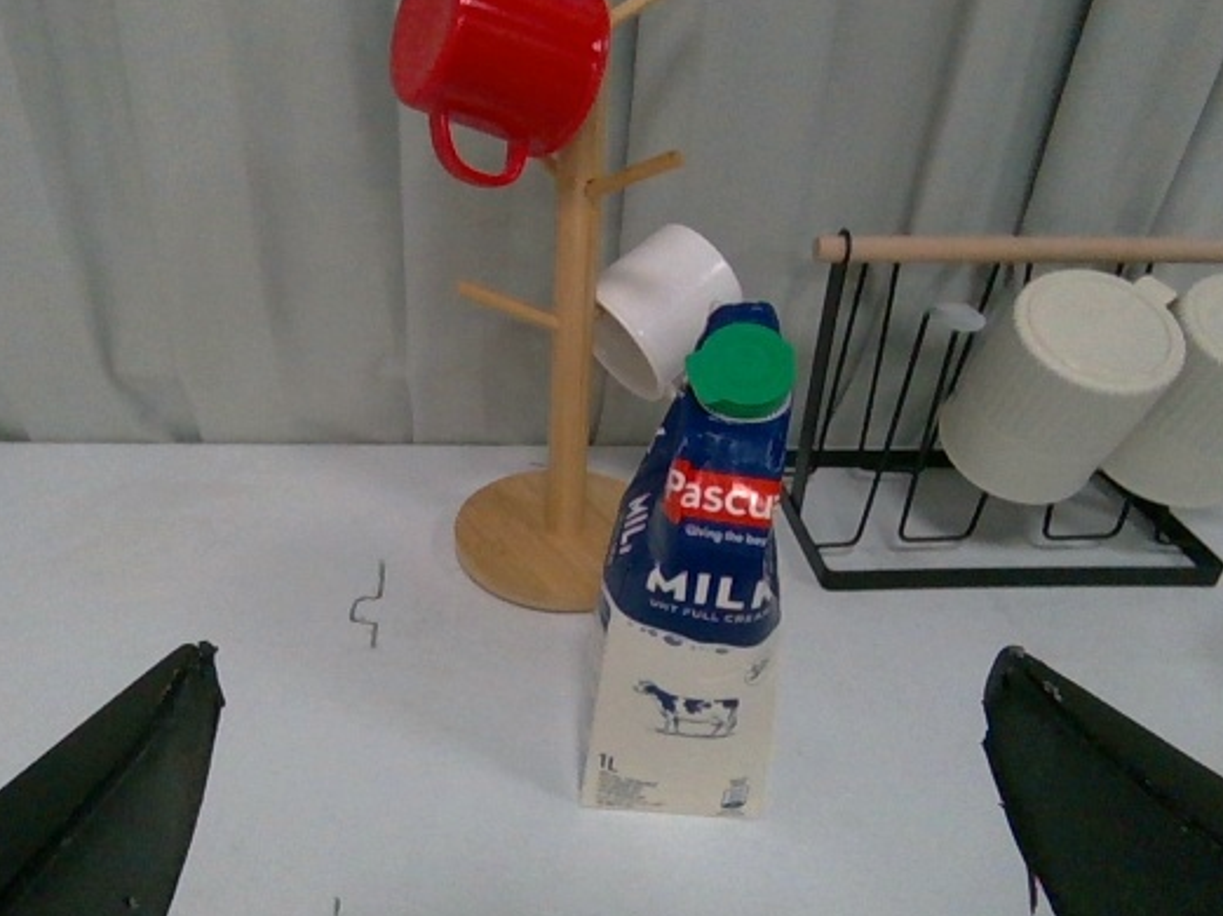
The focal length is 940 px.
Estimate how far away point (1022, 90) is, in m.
0.510
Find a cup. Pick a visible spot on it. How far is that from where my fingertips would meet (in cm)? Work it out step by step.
Where the fingertips would meet: pixel (580, 653), depth ~ 10.2 cm
Cup: pixel (501, 43), depth ~ 36.2 cm
Ahead = object depth - fingertip depth = 36.2 - 10.2 = 26.0 cm
Right of the fingertips ~ -0.8 cm
Down from the fingertips ~ -18.1 cm
Straight-line distance = sqrt(ahead**2 + right**2 + down**2) = sqrt(26.0**2 + (-0.8)**2 + (-18.1)**2) = 31.7 cm
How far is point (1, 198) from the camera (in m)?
0.522
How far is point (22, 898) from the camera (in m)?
0.066
